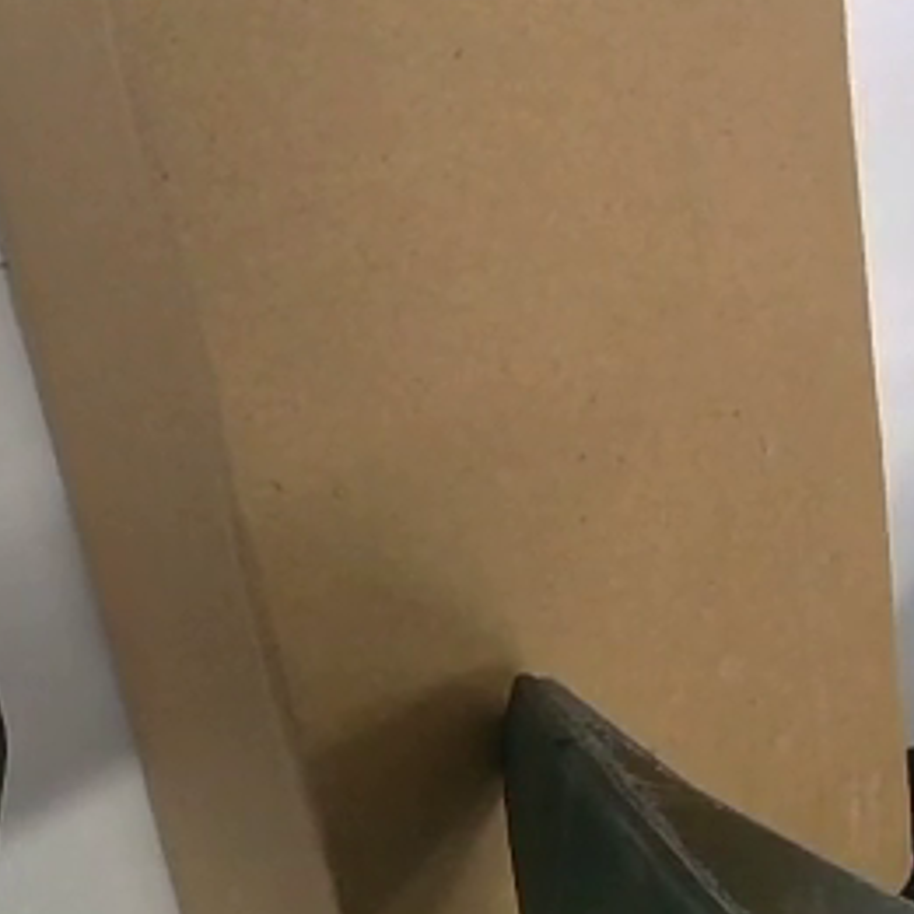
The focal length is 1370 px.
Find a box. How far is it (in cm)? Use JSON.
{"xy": [393, 26], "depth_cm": 12.6}
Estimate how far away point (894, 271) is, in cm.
24.7
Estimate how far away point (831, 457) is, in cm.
16.7
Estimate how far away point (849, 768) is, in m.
0.18
